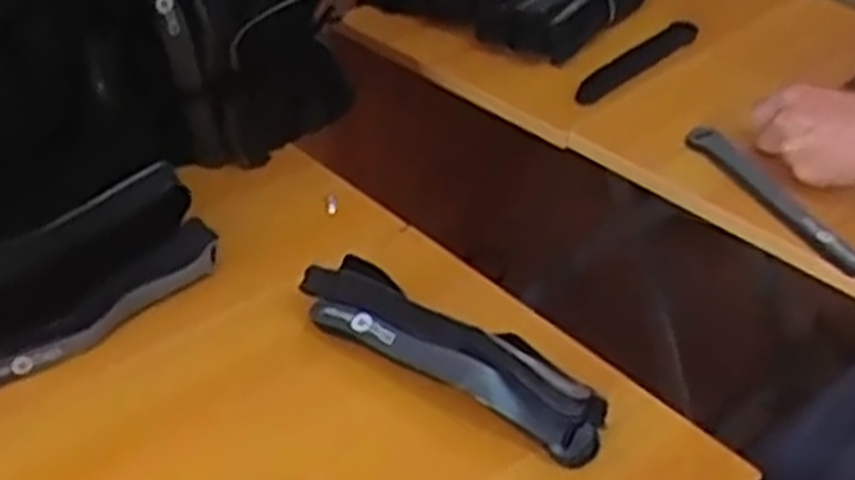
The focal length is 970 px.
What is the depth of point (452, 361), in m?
0.571
